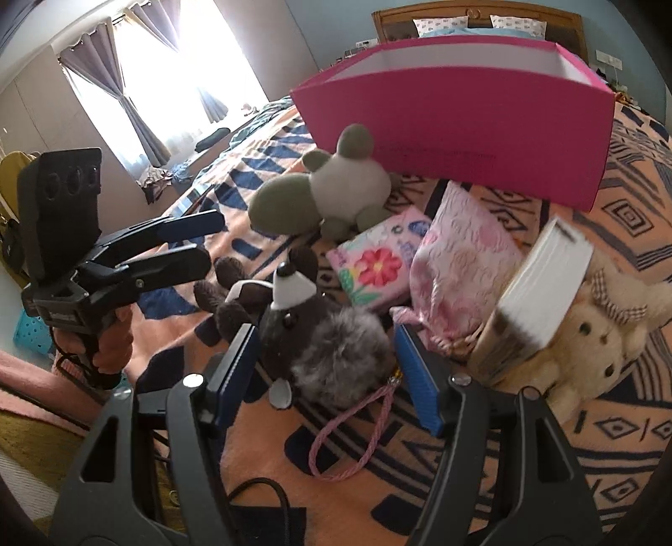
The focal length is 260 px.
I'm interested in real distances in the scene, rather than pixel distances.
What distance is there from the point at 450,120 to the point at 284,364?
7.68 inches

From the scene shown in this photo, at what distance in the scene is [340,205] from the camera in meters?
0.193

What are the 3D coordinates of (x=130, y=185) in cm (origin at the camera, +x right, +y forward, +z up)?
(-150.1, 150.9, 60.6)

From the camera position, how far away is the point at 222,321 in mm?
130

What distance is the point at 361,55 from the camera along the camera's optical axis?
0.922 ft

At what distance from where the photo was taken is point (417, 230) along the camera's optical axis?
153mm

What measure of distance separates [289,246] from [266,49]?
2717 millimetres

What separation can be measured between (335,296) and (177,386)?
0.415ft

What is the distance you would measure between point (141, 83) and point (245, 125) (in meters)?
1.141

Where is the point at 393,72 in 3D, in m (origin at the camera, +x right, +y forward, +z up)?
(0.050, 0.147, 0.141)

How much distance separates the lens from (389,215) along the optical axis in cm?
18.7

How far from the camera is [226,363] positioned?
0.083m

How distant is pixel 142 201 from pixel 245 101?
1.402 meters

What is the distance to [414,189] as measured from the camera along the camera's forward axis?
21.5 cm

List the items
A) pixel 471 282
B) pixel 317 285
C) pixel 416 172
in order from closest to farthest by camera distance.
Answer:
pixel 471 282 → pixel 317 285 → pixel 416 172

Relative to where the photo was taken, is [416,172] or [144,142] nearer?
[416,172]

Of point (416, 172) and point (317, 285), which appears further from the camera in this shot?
point (416, 172)

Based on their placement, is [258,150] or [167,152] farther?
[167,152]

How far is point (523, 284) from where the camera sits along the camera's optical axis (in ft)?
0.208

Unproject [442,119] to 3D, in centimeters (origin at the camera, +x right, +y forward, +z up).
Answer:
(8.8, 15.9, 11.0)

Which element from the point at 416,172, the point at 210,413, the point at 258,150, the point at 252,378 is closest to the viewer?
the point at 210,413

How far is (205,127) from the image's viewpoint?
2043 millimetres

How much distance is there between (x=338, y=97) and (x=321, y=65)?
9.522ft
